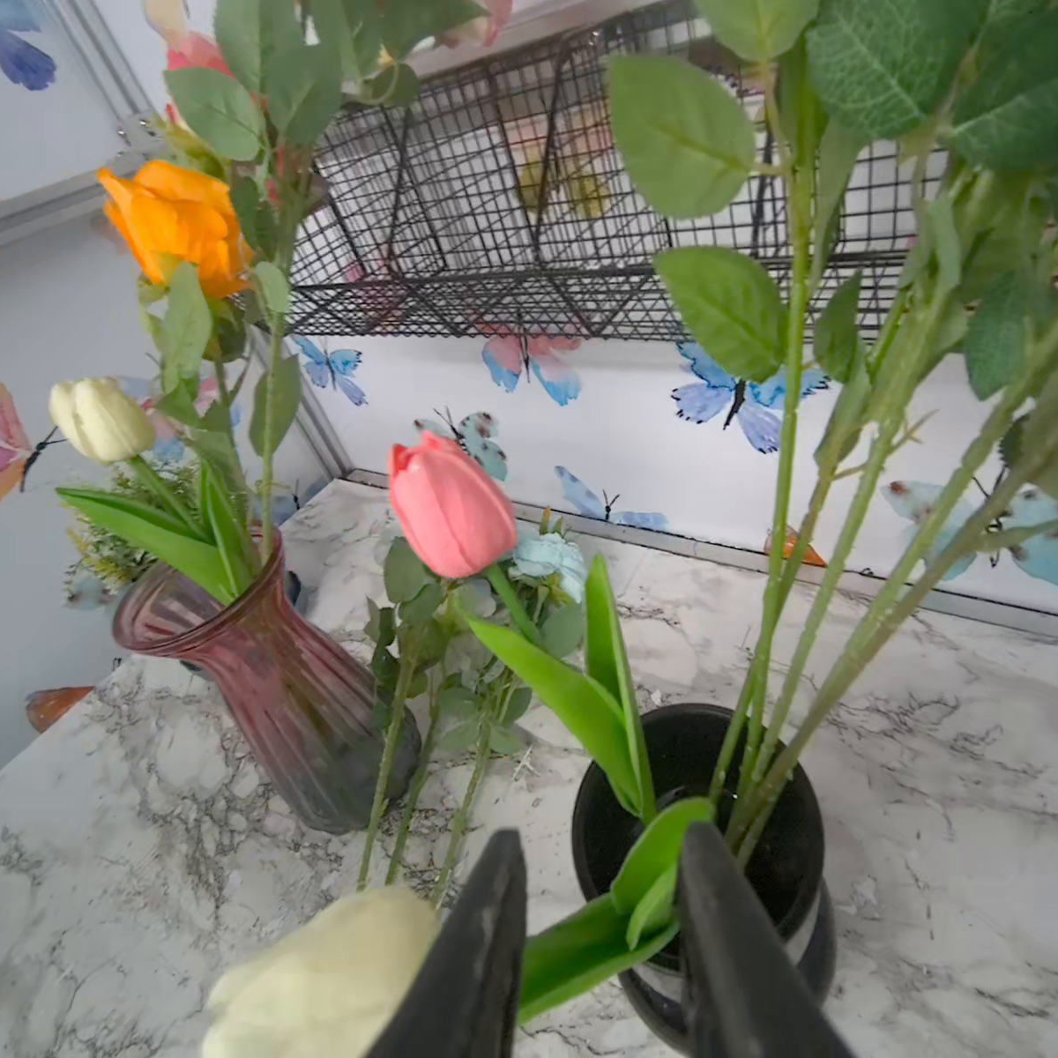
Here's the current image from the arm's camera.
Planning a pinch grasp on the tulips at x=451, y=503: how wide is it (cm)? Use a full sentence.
A gripper closing on the tulips at x=451, y=503 needs an opening of about 3.3 cm.
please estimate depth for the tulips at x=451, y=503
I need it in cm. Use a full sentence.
The tulips at x=451, y=503 lies at roughly 18.3 cm from the camera.
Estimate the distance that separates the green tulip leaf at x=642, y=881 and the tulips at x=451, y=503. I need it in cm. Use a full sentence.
The tulips at x=451, y=503 lies at a distance from the green tulip leaf at x=642, y=881 of about 11.3 cm.
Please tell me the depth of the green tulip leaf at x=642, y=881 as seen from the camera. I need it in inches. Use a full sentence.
Along the camera's viewing axis, the green tulip leaf at x=642, y=881 is 6.3 in out.
